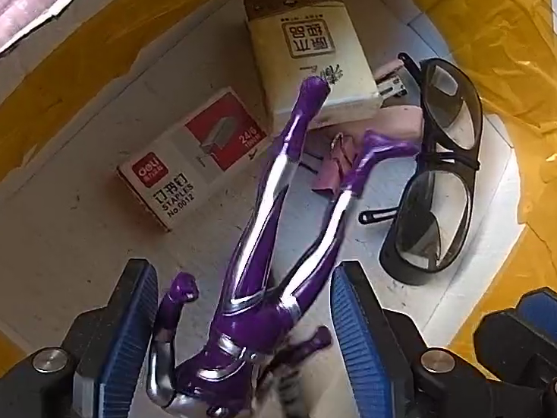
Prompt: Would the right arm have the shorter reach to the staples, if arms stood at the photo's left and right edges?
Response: No

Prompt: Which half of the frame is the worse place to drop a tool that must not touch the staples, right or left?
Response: Left

